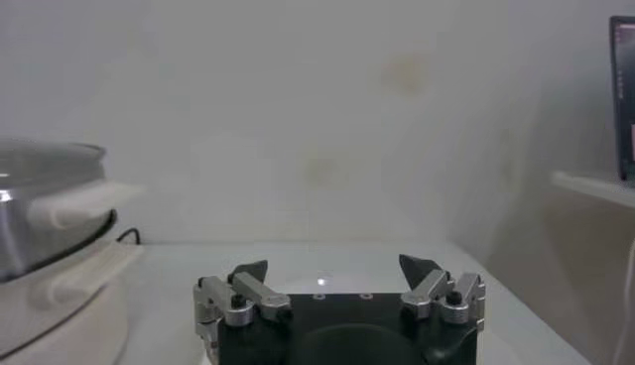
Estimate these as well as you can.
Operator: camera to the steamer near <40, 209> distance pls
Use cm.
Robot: 23.6 cm
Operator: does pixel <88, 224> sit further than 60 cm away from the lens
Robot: no
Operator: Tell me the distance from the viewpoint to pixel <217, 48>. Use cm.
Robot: 55.1 cm
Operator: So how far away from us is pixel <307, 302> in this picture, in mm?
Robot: 159 mm
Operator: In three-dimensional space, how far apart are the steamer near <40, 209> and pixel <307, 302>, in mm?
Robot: 216 mm
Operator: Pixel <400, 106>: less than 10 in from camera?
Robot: no
